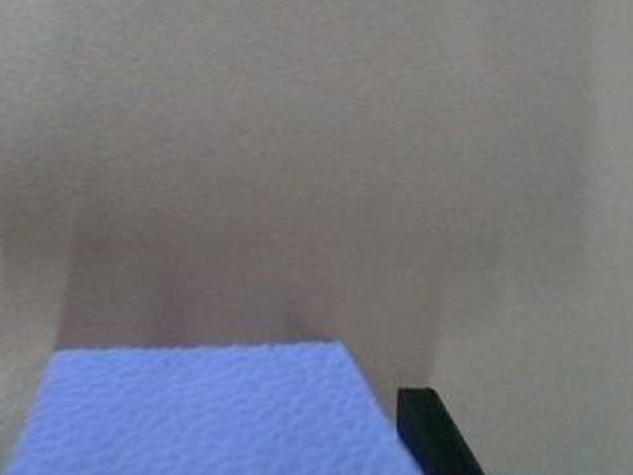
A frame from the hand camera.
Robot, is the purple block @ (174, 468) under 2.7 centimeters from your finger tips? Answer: no
